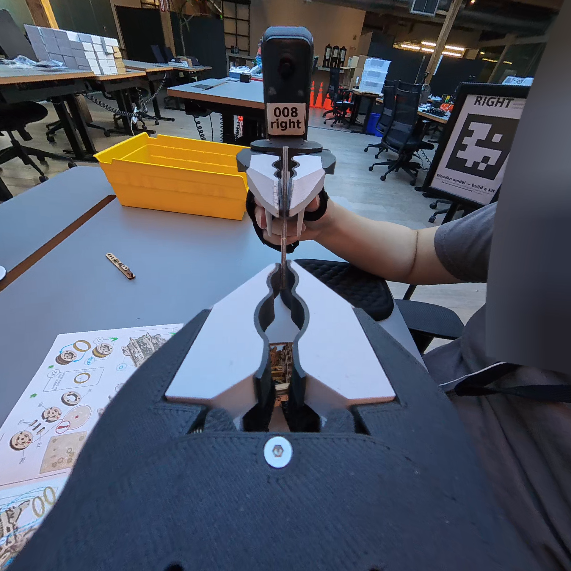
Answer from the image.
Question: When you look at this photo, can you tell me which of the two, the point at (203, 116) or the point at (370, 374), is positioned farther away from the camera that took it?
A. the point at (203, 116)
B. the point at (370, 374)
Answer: A. the point at (203, 116)

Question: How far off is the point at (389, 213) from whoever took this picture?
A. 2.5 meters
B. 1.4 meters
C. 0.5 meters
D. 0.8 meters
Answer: A. 2.5 meters

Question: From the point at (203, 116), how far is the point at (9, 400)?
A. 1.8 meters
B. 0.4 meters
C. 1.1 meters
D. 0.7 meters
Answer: A. 1.8 meters

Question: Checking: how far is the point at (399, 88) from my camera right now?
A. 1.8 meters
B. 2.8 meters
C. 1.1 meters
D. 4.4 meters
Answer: B. 2.8 meters

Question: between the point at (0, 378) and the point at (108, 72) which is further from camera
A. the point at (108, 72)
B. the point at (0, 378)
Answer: A. the point at (108, 72)

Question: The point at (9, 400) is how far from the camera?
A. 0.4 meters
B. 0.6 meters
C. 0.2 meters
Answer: C. 0.2 meters

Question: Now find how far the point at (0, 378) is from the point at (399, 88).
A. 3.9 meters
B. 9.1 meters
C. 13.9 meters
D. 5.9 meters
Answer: A. 3.9 meters

